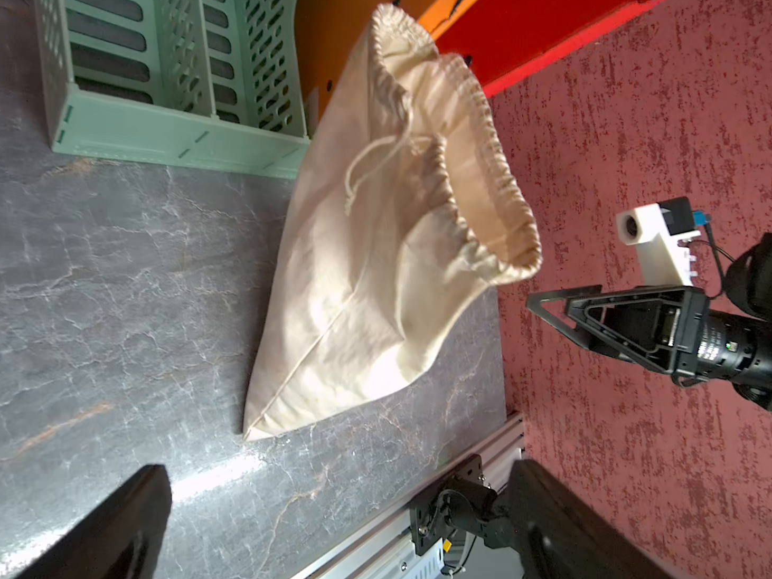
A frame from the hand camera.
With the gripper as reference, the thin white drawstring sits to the right.
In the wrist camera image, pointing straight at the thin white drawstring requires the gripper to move up.
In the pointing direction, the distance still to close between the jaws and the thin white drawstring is 0.09 metres.
